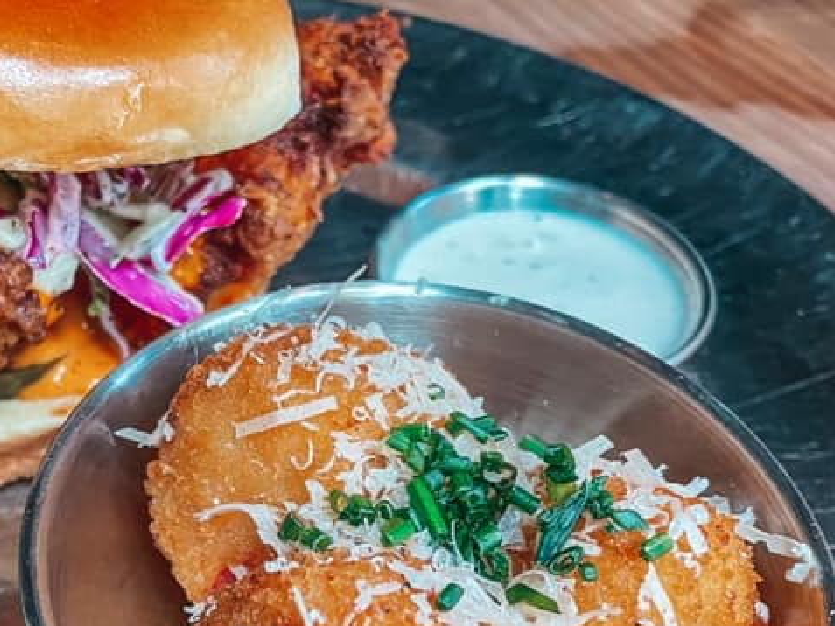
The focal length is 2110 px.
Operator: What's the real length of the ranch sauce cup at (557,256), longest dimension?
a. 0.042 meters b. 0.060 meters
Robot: b
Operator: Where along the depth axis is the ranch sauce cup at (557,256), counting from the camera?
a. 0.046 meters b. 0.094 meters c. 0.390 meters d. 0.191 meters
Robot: c
